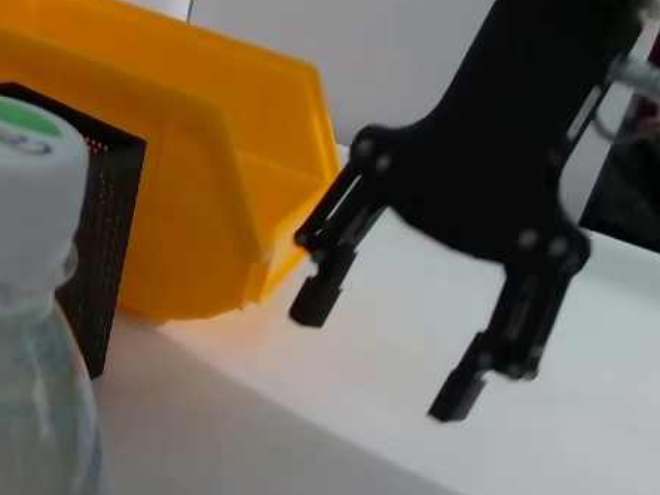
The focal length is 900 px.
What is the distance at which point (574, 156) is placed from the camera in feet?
2.725

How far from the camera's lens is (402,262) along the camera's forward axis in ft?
2.002

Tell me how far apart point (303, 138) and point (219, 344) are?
0.443 ft

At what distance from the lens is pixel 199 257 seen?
41.8cm

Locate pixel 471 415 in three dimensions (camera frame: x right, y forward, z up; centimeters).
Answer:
(7.0, 45.0, -8.3)

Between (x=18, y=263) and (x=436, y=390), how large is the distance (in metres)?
0.363

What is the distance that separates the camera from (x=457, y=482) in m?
0.395

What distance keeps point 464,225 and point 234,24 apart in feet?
1.929

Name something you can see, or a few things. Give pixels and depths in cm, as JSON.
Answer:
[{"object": "trash can", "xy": [179, 174], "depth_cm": 40.3}]

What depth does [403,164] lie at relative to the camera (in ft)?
1.041

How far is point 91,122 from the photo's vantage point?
357 mm

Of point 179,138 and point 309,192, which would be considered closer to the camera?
point 179,138

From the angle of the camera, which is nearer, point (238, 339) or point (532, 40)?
point (532, 40)

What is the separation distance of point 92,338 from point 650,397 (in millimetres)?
319

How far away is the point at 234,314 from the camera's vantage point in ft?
1.568

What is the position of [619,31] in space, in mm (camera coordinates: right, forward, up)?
(93, 304, 70)

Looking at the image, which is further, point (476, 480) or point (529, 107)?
point (476, 480)

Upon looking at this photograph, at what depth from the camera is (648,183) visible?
196.6cm
